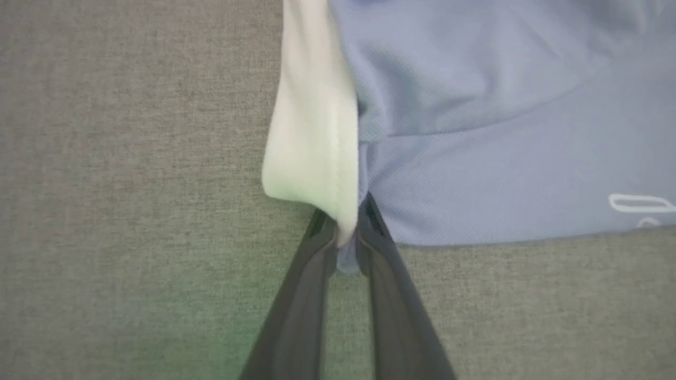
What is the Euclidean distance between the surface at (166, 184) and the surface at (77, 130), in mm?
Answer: 46 mm
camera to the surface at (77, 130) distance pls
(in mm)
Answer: 100 mm
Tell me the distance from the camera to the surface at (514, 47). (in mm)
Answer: 104 mm
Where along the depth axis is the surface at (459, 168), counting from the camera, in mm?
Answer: 101 mm
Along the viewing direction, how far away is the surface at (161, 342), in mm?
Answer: 92 mm
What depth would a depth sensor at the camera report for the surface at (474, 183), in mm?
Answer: 100 mm
